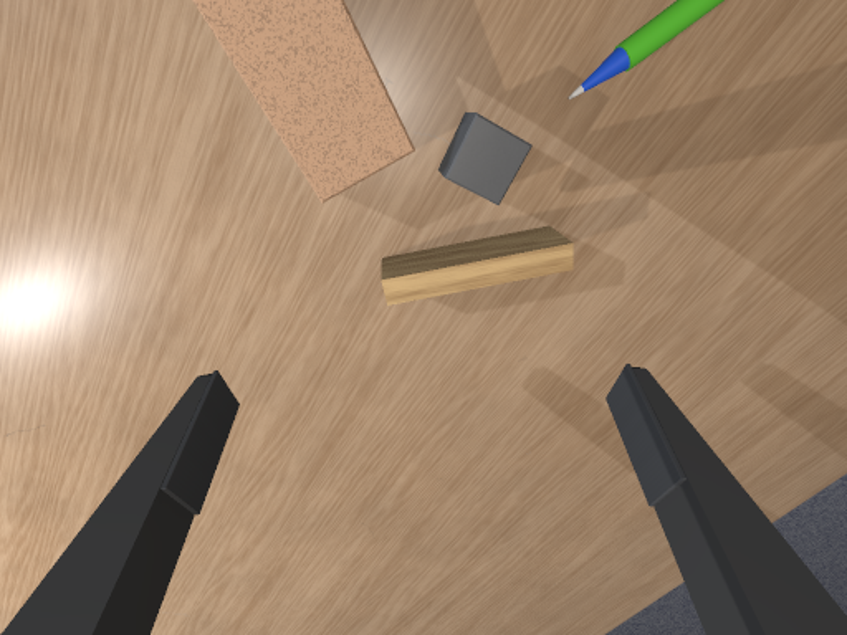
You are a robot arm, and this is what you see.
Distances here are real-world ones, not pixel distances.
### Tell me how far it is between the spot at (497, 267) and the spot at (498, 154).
4.0cm

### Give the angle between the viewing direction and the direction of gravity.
29 deg

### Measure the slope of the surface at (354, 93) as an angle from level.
0 deg

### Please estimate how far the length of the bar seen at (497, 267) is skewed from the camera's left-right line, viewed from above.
10 deg

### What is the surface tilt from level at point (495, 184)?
0 deg

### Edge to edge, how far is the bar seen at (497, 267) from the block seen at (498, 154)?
1.9cm

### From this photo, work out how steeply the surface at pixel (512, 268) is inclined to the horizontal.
0 deg

